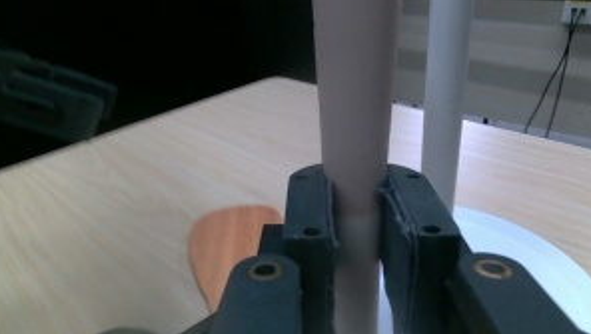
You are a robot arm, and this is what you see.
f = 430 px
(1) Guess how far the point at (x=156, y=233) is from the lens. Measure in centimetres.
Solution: 36.3 centimetres
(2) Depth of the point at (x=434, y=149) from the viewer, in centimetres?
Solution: 20.6 centimetres
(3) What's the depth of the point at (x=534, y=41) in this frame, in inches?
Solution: 50.2 inches
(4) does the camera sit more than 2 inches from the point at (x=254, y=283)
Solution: yes
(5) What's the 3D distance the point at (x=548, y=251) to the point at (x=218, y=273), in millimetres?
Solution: 225 millimetres
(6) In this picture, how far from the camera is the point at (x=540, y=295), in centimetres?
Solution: 6.2 centimetres
